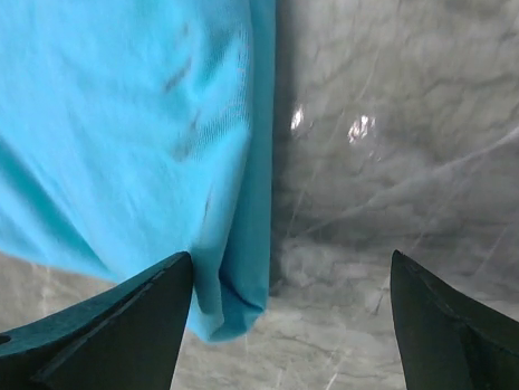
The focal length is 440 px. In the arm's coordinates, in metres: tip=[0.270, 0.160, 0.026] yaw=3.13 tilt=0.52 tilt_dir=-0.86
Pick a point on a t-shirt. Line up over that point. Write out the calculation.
T-shirt: at (95, 88)
Where the gripper would land: (306, 240)
Error right in the picture ≈ -0.069 m
Error up in the picture ≈ 0.054 m
Picture right, in the arm's axes = (cos(yaw), sin(yaw)) = (cos(3.13), sin(3.13)) = (-1.000, 0.012)
Picture up, in the arm's axes = (-sin(yaw), cos(yaw)) = (-0.012, -1.000)
Move = error right × picture right + error up × picture up = -0.069 × (-1.000, 0.012) + 0.054 × (-0.012, -1.000) = (0.068, -0.055) m
New position = tip + move = (0.270, 0.160) + (0.068, -0.055) = (0.338, 0.105) m
Distance to move = √(0.068² + (-0.055)²) = 0.087 m
Lined up before moving (within 0.02 m)? 0.087 ≥ 0.02, so no
